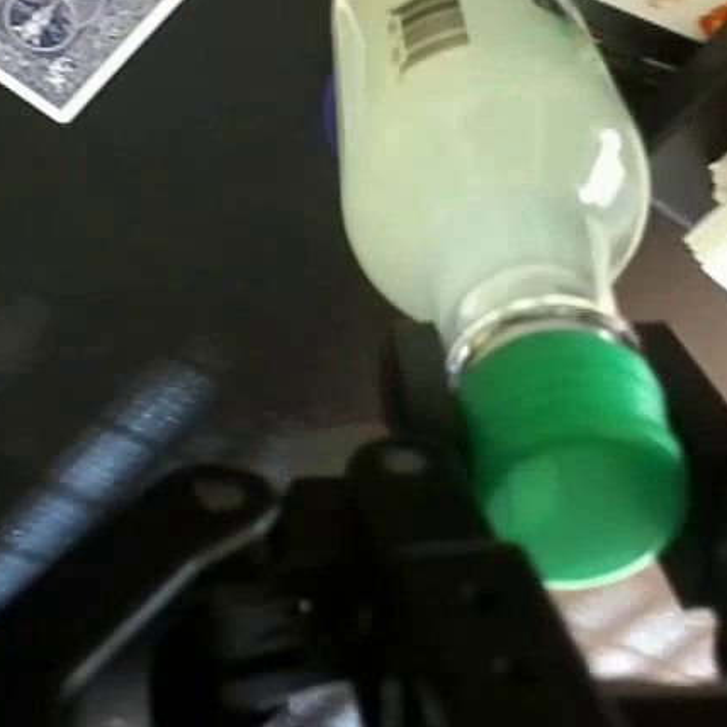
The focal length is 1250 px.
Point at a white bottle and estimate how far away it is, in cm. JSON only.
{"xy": [496, 177], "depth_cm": 18.5}
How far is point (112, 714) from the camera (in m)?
0.096
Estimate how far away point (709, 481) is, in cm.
13.6
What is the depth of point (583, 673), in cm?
8.9
